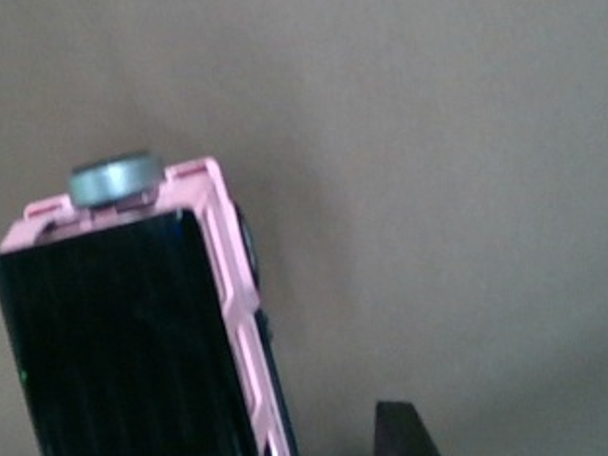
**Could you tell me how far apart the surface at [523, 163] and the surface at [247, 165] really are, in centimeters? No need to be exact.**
About 7 cm apart.

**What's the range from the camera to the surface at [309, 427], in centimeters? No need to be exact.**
Somewhere near 20 cm.

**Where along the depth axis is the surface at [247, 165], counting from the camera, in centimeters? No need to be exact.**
The camera is 19 cm from the surface at [247, 165].

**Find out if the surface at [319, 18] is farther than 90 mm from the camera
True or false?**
True

